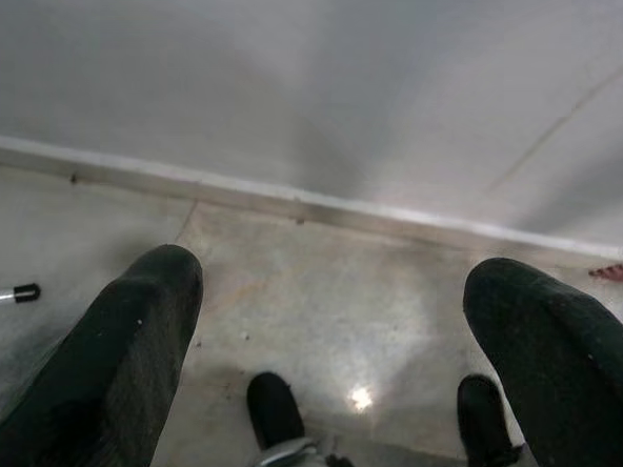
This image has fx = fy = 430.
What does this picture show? It shows a view down past two dark gripper fingers to a shiny, light-coloured floor beside a plain wall.
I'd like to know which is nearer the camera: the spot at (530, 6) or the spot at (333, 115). spot at (530, 6)
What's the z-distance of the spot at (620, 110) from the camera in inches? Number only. 14.3
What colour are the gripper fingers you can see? They are a very dark, blackish colour.
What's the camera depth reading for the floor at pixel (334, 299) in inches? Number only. 27.6
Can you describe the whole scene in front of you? I'm looking down at a pale, glossy floor that meets a plain wall, with a bright reflection of light on the floor. Two dark gripper fingers reach in from the lower left and lower right, with two smaller dark, rounded shapes between them at the bottom. A thin white object with a black end pokes in at the left edge, and something reddish is just visible at the right edge.
